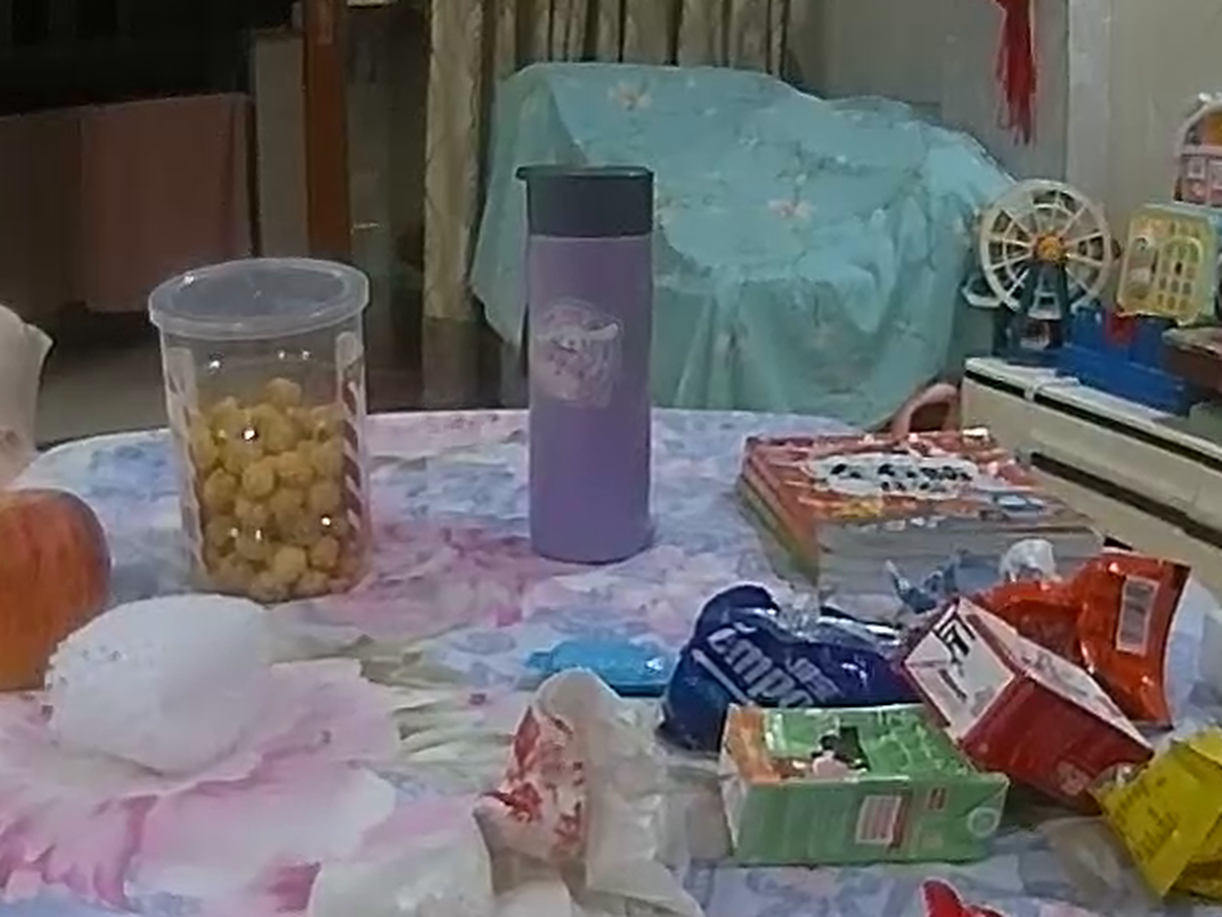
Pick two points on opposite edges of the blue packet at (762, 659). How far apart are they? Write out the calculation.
Real size: about 7.3 cm
Edge pixels: (667, 683), (868, 633)
Apparent size = sqrt((868 - 667)^2 + (683 - 633)^2) = 207 px
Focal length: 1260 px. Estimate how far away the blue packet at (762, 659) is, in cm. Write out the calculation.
Distance = focal length * real size / apparent size = 1260 * 7.3 / 207 = 44.4 cm
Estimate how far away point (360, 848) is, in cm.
38.3
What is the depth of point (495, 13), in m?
2.610
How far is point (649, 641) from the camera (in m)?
0.538
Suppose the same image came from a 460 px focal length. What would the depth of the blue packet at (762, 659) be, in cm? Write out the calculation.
Distance = focal length * real size / apparent size = 460 * 7.3 / 207 = 16.2 cm
